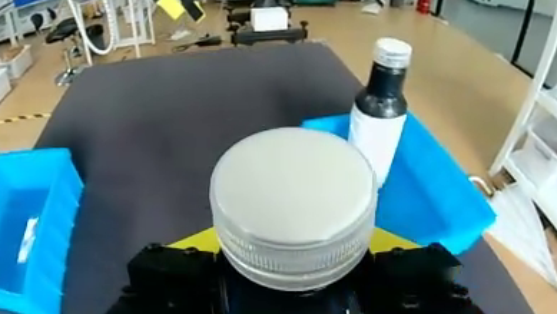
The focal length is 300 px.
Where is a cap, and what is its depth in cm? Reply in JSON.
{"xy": [393, 53], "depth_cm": 29.6}
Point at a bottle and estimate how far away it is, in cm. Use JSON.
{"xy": [380, 106], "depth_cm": 32.3}
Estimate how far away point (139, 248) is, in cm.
29.3
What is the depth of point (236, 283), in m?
0.081
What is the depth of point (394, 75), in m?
0.305
